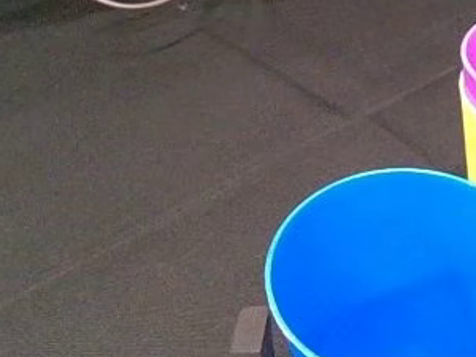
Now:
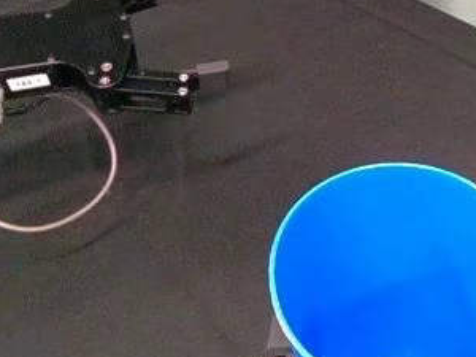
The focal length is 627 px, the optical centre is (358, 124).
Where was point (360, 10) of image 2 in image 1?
out of view
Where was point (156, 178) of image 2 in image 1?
out of view
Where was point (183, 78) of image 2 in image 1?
out of view
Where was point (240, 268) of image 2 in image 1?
[327, 57]
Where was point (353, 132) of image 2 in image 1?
out of view
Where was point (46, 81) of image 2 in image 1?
out of view
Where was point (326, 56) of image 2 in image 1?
out of view
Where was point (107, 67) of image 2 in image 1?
out of view
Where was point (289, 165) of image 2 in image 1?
out of view
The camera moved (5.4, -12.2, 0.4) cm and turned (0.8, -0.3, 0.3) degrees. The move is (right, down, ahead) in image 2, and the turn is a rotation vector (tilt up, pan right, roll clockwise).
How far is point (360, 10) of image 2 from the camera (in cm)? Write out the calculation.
Same point in image 1: out of view, so can't triangulate
Depth by eye ≈ 64.3 cm
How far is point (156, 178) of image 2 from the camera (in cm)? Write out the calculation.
Same point in image 1: out of view, so can't triangulate
Depth by eye ≈ 44.7 cm
